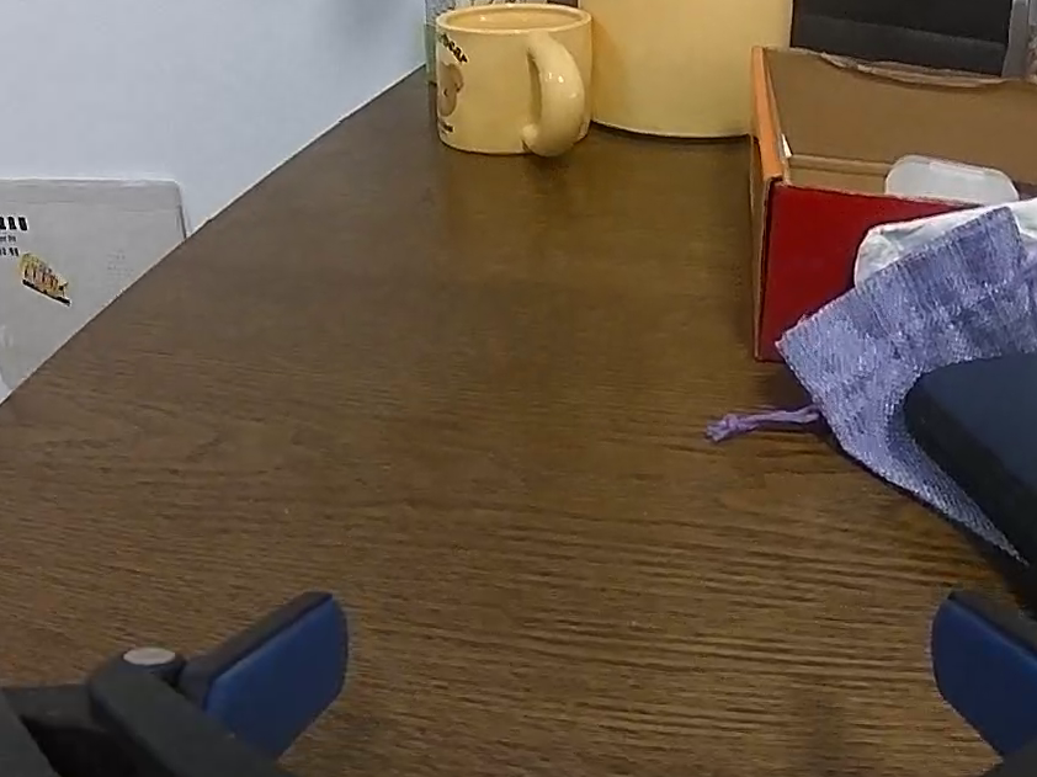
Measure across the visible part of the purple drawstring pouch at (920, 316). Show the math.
True size ~ 8.1 cm
Edges: (865, 466), (953, 230)
Size in the image = sqrt((953 - 865)**2 + (466 - 230)**2) = 252 px
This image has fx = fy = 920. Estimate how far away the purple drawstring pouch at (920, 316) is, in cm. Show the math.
Distance = focal length * true size / size in the image = 920 * 8.1 / 252 = 29.6 cm
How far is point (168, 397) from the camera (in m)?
0.310
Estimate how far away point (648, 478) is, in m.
0.282
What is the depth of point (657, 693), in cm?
21.1
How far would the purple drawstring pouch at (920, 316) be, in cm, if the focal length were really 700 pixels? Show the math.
Distance = focal length * true size / size in the image = 700 * 8.1 / 252 = 22.5 cm
